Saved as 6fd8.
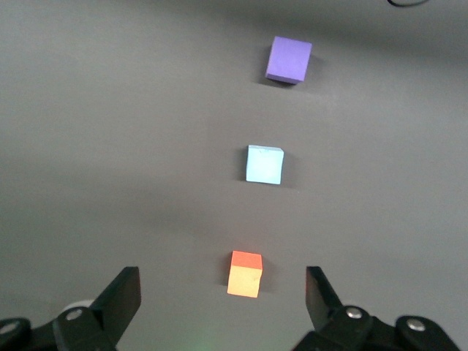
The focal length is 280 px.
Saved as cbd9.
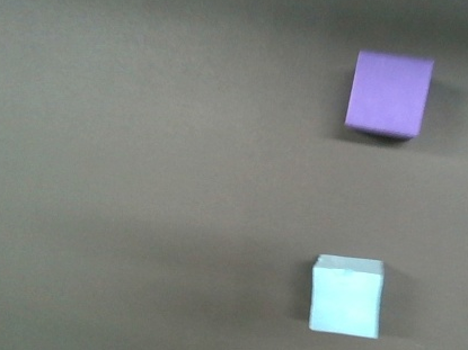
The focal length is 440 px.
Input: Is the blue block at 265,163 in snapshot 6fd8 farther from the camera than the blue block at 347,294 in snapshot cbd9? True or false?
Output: True.
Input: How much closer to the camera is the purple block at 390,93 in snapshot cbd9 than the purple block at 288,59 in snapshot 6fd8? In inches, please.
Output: 4.1 inches.
